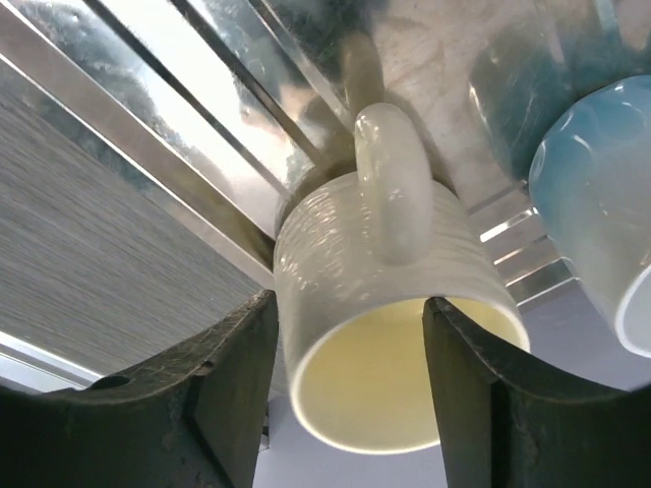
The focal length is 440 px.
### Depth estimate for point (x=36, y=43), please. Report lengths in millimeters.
158 mm from the camera.

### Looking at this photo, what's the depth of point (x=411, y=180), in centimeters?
16.0 cm, roughly.

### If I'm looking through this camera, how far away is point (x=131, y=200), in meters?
It's roughly 0.207 m from the lens.

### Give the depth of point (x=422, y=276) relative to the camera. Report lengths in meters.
That's 0.153 m.

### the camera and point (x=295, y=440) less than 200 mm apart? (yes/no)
no

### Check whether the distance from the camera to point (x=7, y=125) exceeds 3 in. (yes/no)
yes

